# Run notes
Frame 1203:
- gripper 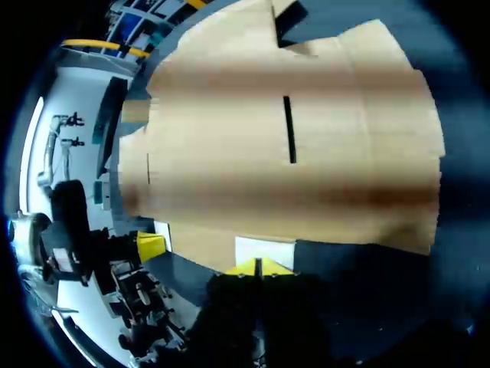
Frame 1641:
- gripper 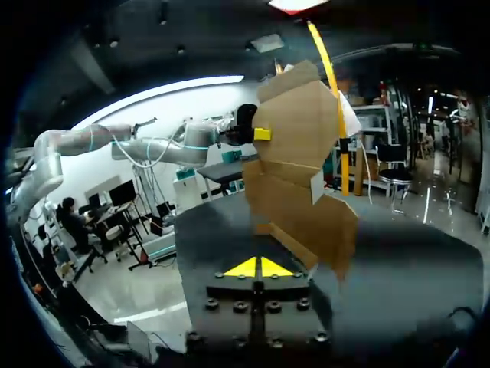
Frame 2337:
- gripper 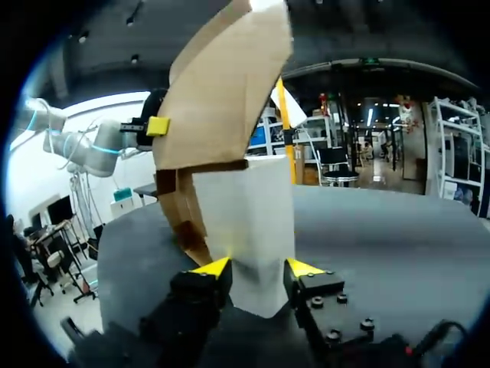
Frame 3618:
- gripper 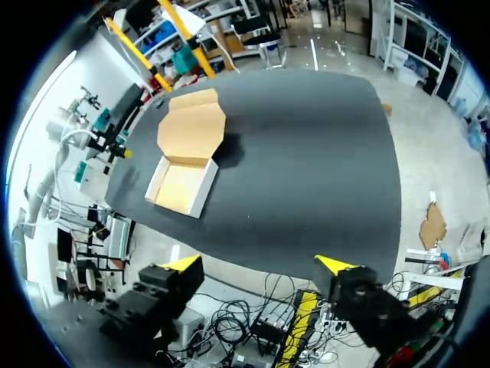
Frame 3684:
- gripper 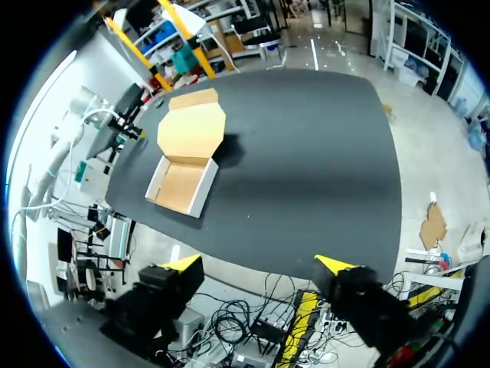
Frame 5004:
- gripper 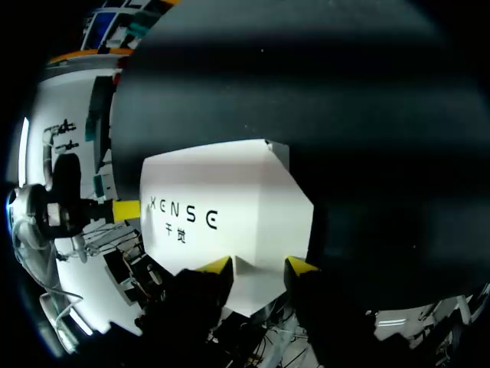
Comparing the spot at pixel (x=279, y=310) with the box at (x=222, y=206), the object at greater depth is the spot at pixel (x=279, y=310).
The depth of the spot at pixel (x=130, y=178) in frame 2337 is 217.7 cm.
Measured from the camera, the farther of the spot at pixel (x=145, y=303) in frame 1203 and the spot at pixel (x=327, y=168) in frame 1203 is the spot at pixel (x=145, y=303) in frame 1203.
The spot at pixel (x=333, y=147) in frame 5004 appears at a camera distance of 11.4 cm.
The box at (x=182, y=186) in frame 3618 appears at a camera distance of 41.6 cm.
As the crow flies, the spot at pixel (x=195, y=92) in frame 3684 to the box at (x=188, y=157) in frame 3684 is 18.3 cm.
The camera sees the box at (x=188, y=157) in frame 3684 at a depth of 39.6 cm.
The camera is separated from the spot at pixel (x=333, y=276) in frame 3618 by 7.6 cm.
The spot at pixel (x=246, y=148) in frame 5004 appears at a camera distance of 10.9 cm.
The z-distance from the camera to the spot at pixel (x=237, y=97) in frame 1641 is 312.4 cm.
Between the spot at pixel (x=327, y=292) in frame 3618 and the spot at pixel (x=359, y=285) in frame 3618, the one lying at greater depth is the spot at pixel (x=327, y=292) in frame 3618.
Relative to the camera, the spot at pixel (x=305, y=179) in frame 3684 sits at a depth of 33.6 cm.
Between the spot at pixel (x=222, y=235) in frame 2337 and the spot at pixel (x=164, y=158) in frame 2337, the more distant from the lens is the spot at pixel (x=164, y=158) in frame 2337.
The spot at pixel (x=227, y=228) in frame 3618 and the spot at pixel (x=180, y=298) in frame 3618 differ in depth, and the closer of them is the spot at pixel (x=180, y=298) in frame 3618.
